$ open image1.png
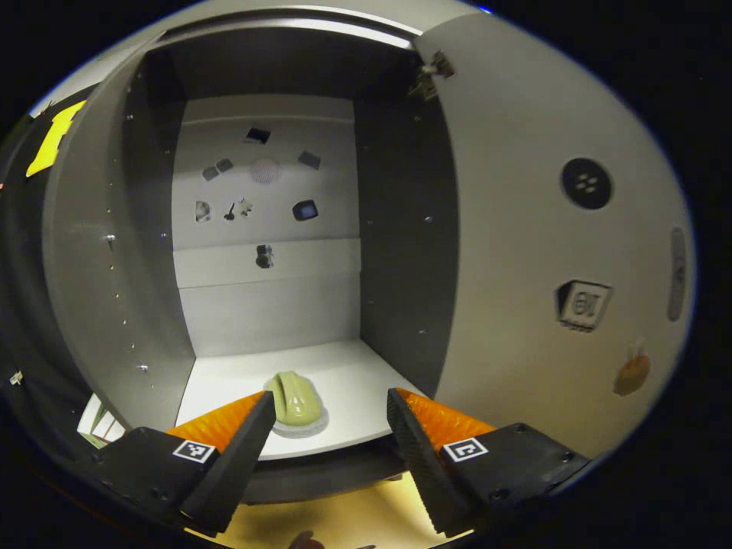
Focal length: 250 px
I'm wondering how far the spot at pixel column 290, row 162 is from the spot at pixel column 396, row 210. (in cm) Roughly 21.9 cm
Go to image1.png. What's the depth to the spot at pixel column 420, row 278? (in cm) Roughly 32.3 cm
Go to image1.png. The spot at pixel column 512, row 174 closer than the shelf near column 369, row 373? Yes
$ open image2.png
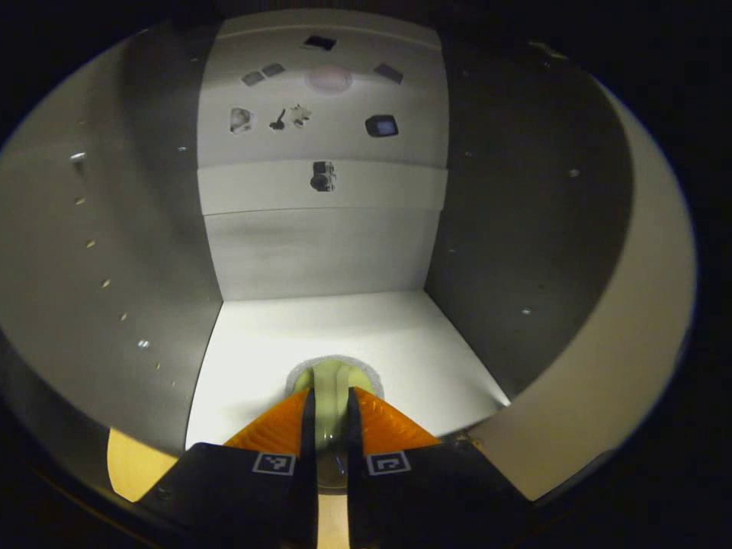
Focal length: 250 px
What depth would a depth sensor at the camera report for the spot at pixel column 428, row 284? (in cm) Roughly 44.2 cm
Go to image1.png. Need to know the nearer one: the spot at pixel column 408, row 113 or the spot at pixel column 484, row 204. The spot at pixel column 484, row 204
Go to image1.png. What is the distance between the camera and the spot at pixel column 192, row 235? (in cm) Roughly 33.6 cm
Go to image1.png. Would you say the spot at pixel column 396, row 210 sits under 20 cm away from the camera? No
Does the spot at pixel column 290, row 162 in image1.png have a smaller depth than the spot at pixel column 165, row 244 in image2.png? No
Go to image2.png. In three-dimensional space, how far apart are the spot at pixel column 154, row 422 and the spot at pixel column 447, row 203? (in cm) Roughly 46.3 cm
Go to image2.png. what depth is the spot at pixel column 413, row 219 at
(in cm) Roughly 36.7 cm
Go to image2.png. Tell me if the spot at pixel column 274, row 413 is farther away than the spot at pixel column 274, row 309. No
